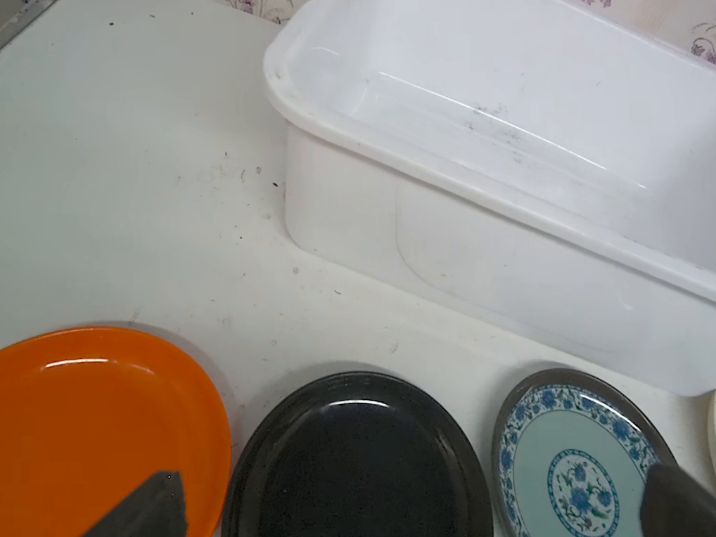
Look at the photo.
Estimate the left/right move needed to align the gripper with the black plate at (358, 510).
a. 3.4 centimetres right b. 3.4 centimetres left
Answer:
b
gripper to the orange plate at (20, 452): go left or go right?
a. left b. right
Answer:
a
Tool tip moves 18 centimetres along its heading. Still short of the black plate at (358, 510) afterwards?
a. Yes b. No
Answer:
b
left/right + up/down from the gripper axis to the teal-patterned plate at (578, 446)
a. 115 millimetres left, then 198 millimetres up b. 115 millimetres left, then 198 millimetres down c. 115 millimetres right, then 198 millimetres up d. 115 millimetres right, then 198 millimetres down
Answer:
d
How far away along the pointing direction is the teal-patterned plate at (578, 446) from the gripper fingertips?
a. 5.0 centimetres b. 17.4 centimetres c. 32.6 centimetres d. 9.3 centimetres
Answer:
b
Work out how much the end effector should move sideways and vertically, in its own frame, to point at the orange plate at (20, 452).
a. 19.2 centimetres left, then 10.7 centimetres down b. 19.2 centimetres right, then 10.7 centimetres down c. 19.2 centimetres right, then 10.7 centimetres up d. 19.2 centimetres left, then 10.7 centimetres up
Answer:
a
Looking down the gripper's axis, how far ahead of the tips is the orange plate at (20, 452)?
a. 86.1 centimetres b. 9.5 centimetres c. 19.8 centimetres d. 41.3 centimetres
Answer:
b
